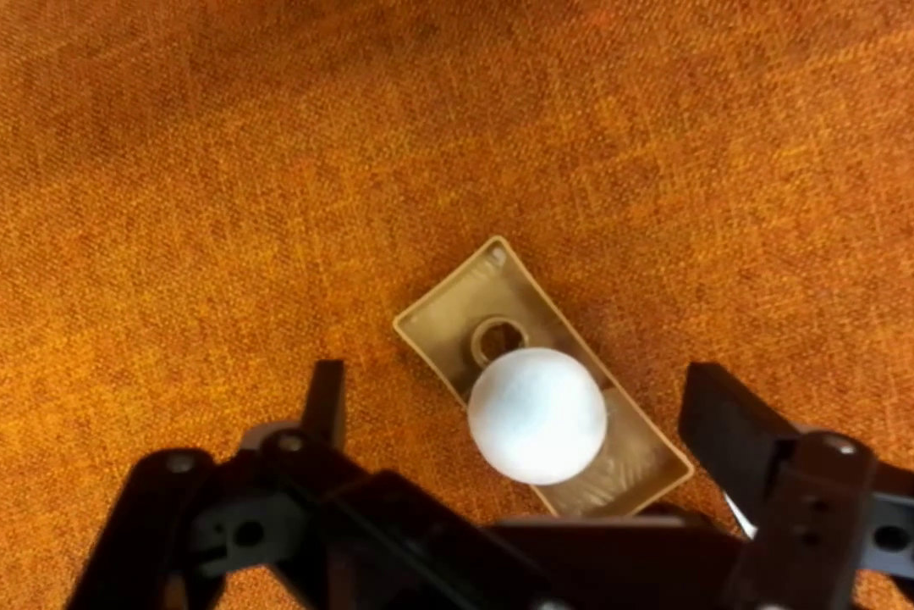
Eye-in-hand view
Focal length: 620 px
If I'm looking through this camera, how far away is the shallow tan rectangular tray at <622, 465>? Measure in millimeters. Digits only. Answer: 187
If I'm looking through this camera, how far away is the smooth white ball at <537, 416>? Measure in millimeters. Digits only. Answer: 159
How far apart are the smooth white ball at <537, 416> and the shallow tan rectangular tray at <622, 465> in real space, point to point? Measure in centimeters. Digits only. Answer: 5
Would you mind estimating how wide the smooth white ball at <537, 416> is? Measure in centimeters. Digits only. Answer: 4
